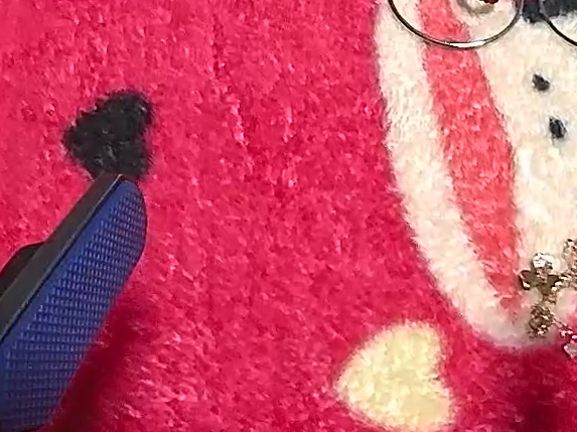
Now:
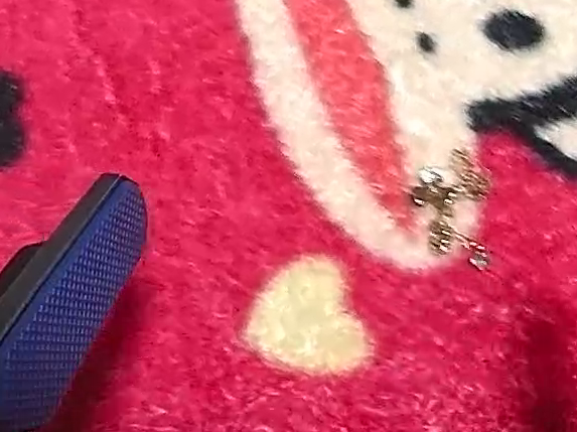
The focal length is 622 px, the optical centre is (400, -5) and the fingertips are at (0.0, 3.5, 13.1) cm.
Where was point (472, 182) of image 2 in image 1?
out of view
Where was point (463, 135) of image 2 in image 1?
out of view
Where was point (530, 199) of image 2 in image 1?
out of view
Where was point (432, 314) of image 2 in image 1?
[517, 393]
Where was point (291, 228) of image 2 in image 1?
[400, 292]
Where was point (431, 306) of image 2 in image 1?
[517, 385]
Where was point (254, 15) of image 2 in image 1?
[394, 77]
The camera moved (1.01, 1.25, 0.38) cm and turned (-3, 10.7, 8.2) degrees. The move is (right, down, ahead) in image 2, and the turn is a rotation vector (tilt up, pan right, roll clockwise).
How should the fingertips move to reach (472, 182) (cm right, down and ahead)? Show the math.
Same point in image 1: out of view, so can't triangulate
Depth by eye ≈ 16.5 cm
Right of the camera ≈ 2.0 cm
Down from the camera ≈ 5.1 cm
From the fingertips = (right, down, depth) − fingertips = (2.0, 5.1, 16.5) − (0.0, 3.5, 13.1) = (2.0, 1.6, 3.4) cm
Would closing now pinch that exact spot? no
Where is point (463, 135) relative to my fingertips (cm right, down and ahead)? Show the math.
Same point in image 1: out of view, so can't triangulate
Depth by eye ≈ 17.4 cm
Right of the camera = (x − centre x) × depth / focal length = (463 − 400) × 17.4 / 622 = 1.8 cm
Down from the camera = (y − centre y) × depth / focal length = (135 − (-5)) × 17.4 / 622 = 3.9 cm
From the fingertips = (right, down, depth) − fingertips = (1.8, 3.9, 17.4) − (0.0, 3.5, 13.1) = (1.8, 0.4, 4.3) cm
Would closing now pinch that exact spot? no
